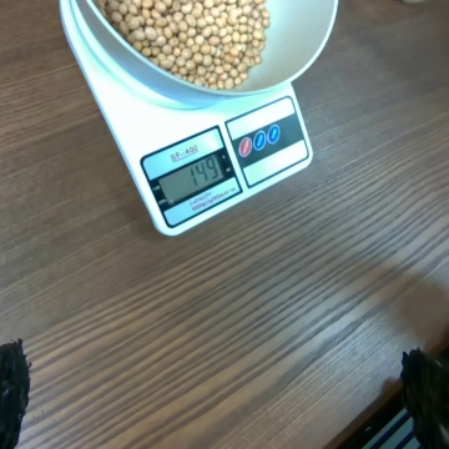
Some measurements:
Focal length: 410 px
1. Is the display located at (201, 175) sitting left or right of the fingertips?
left
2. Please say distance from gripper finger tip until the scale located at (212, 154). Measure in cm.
approx. 22.7 centimeters
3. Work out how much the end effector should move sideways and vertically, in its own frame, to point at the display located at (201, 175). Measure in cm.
left 1.8 centimeters, down 2.7 centimeters
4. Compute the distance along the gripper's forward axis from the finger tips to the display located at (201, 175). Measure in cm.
approx. 21.7 centimeters
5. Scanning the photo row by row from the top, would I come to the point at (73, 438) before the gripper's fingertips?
no
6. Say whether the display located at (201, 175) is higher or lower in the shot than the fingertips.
higher
